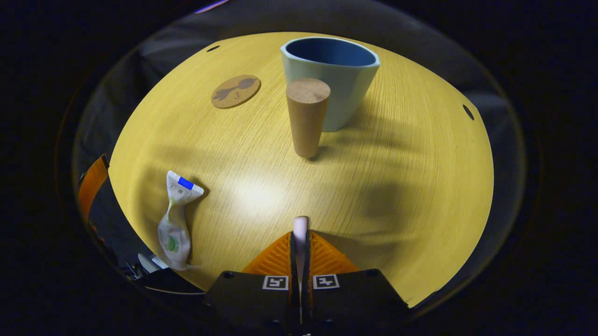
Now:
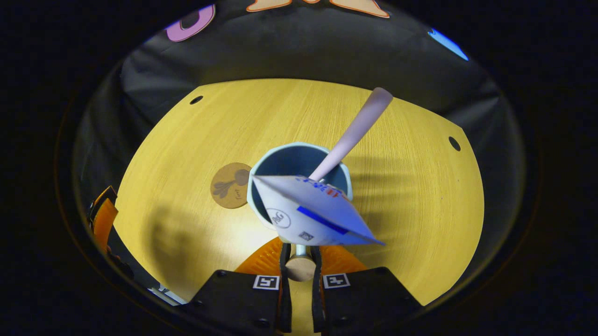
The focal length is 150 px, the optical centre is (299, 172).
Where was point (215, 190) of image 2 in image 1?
[215, 96]
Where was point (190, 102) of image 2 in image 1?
[207, 51]
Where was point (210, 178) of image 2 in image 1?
[215, 90]
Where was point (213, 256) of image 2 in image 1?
[193, 159]
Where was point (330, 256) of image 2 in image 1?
on the gripper
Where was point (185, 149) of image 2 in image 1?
[196, 78]
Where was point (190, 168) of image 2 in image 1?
[197, 88]
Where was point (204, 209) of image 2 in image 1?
[200, 114]
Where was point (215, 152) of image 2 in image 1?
[225, 73]
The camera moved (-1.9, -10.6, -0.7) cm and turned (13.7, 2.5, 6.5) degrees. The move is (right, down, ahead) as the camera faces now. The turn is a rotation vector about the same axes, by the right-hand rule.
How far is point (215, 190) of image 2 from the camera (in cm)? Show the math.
Same point in image 1: (215, 96)
Lens distortion: too large to triangulate
Depth ≈ 20.8 cm
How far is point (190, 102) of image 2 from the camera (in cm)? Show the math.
Same point in image 1: (207, 51)
Lens distortion: too large to triangulate
Depth ≈ 37.9 cm
